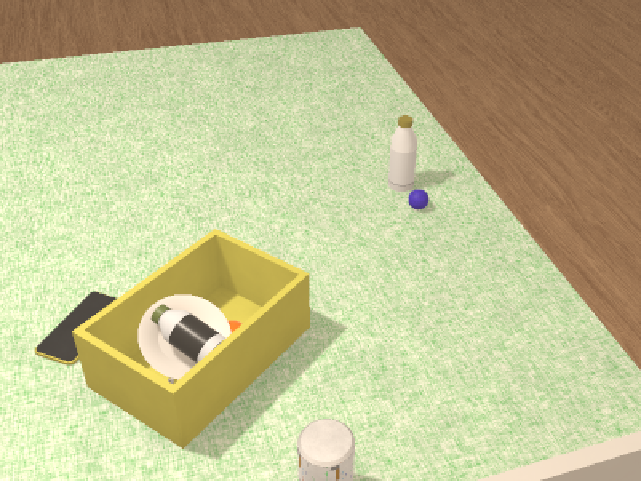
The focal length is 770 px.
Does the point at 173,272 sit beyond the 0.8 metres mark from the camera?
[A] Yes
[B] No
Answer: [A] Yes
What's the camera's distance to the point at 245,277?
[A] 0.64 metres
[B] 2.76 metres
[C] 1.33 metres
Answer: [C] 1.33 metres
Which of these two is further from the camera: the point at 230,369, the bottle at 403,155?
[A] the point at 230,369
[B] the bottle at 403,155
Answer: [B] the bottle at 403,155
Could you estimate how far the can at 326,465 is from the camera?
[A] 0.54 metres
[B] 0.17 metres
[C] 0.30 metres
[D] 0.97 metres
Answer: [D] 0.97 metres
If I drew a straight line from the can at 326,465 to the bottle at 403,155, how long would it be?
[A] 0.44 metres
[B] 0.77 metres
Answer: [B] 0.77 metres
distance camera the point at 208,264
[A] 0.66 metres
[B] 2.67 metres
[C] 0.33 metres
[D] 1.33 metres
Answer: [D] 1.33 metres
Is the point at 230,259 out past 0.71 metres from the camera?
[A] No
[B] Yes
Answer: [B] Yes
